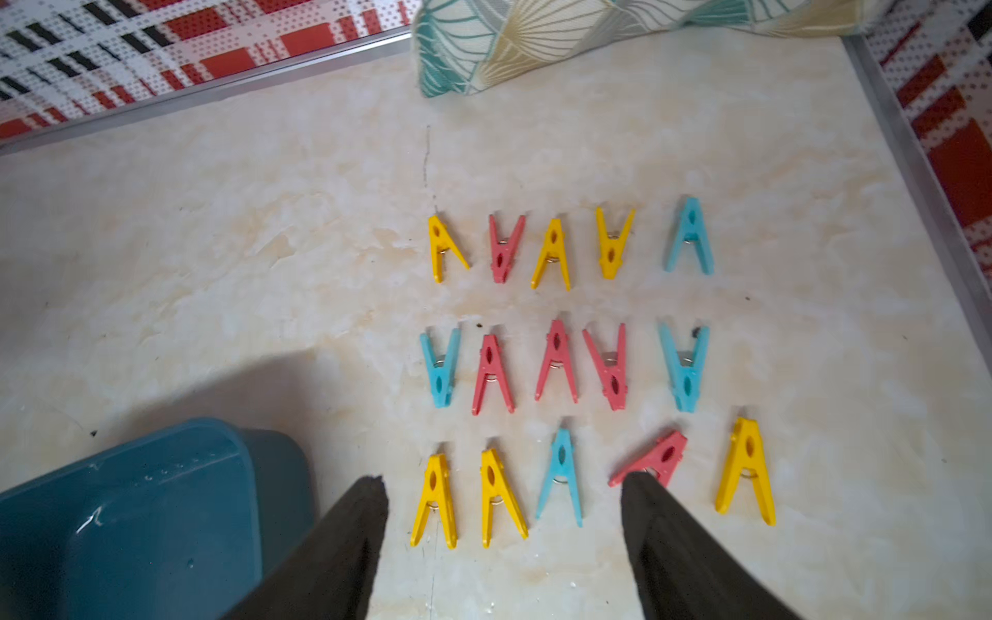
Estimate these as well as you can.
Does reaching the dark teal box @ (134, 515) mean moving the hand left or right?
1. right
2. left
2. left
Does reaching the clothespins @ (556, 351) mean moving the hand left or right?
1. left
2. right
2. right
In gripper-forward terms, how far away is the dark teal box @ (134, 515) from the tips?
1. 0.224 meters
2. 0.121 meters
2. 0.121 meters
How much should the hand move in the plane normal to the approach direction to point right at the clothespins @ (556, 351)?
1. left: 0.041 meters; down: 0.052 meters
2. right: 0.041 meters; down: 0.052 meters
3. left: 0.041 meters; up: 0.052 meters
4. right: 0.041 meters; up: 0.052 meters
2. right: 0.041 meters; down: 0.052 meters
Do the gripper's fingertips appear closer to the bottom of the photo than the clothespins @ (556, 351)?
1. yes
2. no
1. yes
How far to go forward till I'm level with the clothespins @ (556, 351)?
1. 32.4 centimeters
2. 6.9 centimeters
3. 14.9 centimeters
3. 14.9 centimeters
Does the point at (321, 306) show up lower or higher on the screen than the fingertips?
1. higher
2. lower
1. higher
